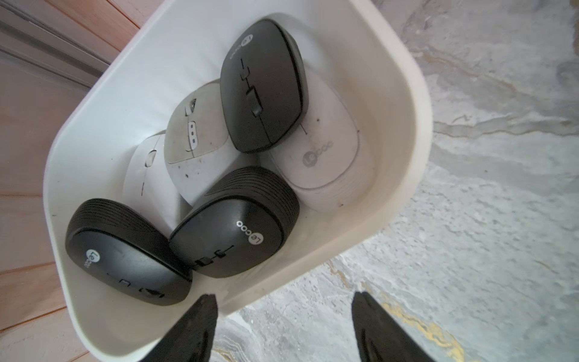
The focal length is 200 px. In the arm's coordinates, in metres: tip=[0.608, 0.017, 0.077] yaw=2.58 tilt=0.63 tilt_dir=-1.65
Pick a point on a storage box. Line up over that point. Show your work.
Storage box: at (419, 103)
Spot straight below the gripper: (310, 262)
Offset right in the image ~ 0.056 m
Offset up in the image ~ 0.078 m
Image right, in the arm's axes = (cos(yaw), sin(yaw)) = (cos(2.58), sin(2.58)) = (-0.846, 0.533)
Image up, in the arm's axes = (-sin(yaw), cos(yaw)) = (-0.533, -0.846)
Move = offset right * image right + offset up * image up = 0.056 * (-0.846, 0.533) + 0.078 * (-0.533, -0.846) = (-0.089, -0.036) m
Target = tip + move = (0.608, 0.017) + (-0.089, -0.036) = (0.519, -0.019) m
Length of the move = sqrt((-0.089)**2 + (-0.036)**2) = 0.096 m
Lined up before moving (within 0.02 m)? 0.096 >= 0.02, so no
